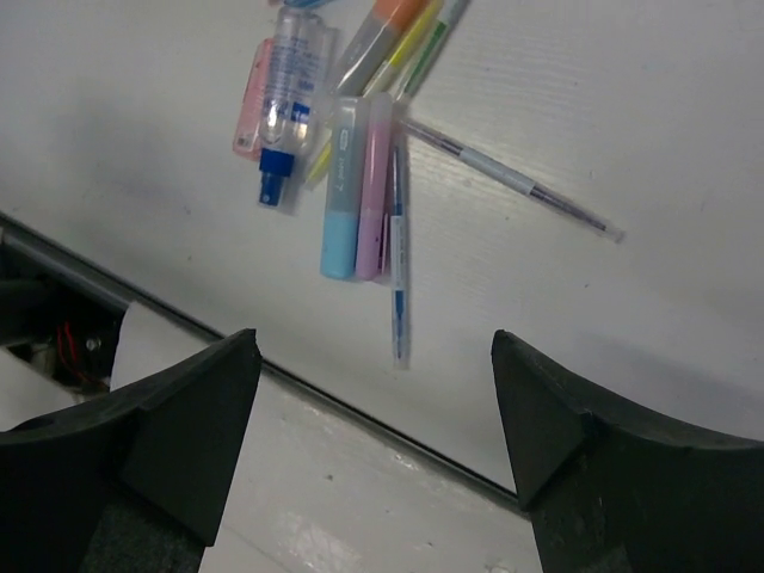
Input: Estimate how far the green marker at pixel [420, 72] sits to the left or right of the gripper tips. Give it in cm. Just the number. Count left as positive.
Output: -2.2
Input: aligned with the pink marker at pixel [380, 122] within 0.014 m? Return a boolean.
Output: false
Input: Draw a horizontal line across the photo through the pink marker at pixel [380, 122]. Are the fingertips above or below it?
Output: below
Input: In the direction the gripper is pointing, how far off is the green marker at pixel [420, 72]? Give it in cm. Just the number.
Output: 20.9
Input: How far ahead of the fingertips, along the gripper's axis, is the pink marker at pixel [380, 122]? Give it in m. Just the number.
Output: 0.181
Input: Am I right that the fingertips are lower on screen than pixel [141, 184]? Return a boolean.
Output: true
